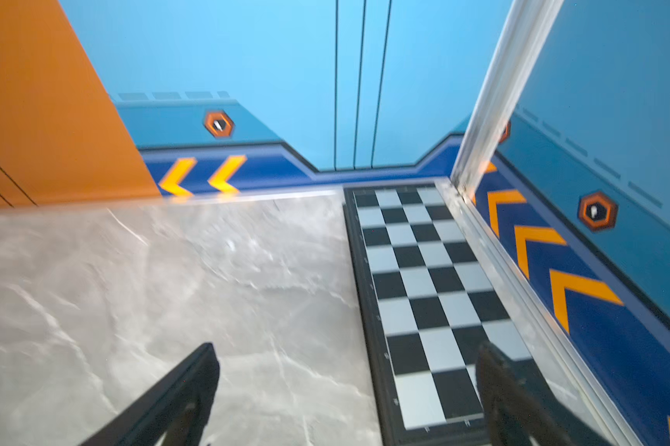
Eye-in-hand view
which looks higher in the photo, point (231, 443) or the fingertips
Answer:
The fingertips.
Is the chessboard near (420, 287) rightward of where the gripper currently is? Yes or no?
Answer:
Yes.
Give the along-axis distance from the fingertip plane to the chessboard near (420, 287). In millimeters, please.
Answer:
Approximately 175 mm.
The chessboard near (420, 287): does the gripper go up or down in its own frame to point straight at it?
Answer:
Down.
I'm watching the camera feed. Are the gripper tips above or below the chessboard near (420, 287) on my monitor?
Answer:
Below.
